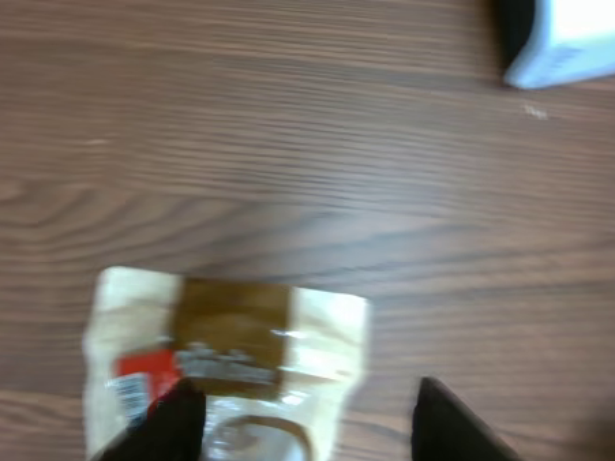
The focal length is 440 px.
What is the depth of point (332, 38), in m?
0.274
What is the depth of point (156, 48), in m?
0.268
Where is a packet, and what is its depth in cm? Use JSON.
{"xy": [265, 341], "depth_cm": 24.4}
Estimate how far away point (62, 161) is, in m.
0.262
